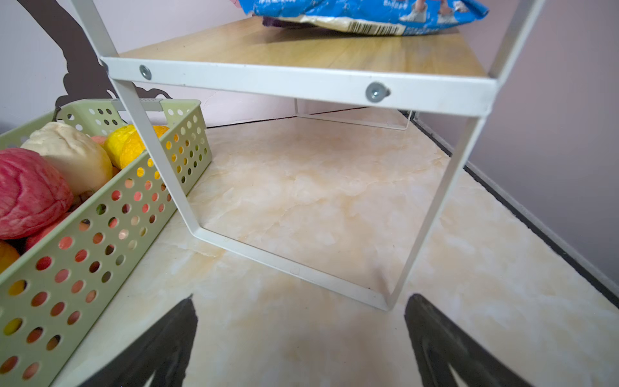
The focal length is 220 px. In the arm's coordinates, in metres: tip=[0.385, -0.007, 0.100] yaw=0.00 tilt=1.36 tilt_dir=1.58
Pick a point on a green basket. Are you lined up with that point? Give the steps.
Green basket: at (74, 297)
Going straight down, the gripper lands at: (308, 369)
Error right in the picture ≈ -0.168 m
Error up in the picture ≈ 0.035 m
Picture right, in the arm's axes = (cos(yaw), sin(yaw)) = (cos(0.00), sin(0.00)) = (1.000, 0.000)
Picture up, in the arm's axes = (-sin(yaw), cos(yaw)) = (0.000, 1.000)
Move = error right × picture right + error up × picture up = -0.168 × (1.000, 0.000) + 0.035 × (0.000, 1.000) = (-0.168, 0.035) m
New position = tip + move = (0.385, -0.007) + (-0.168, 0.035) = (0.217, 0.028) m
Distance to move = √((-0.168)² + 0.035²) = 0.172 m
Lined up (within 0.02 m)? 0.172 ≥ 0.02, so no
